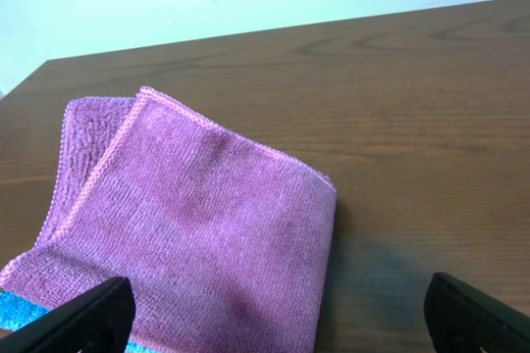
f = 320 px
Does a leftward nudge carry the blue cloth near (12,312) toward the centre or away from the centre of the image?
away from the centre

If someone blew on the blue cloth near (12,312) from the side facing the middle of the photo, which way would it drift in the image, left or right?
left

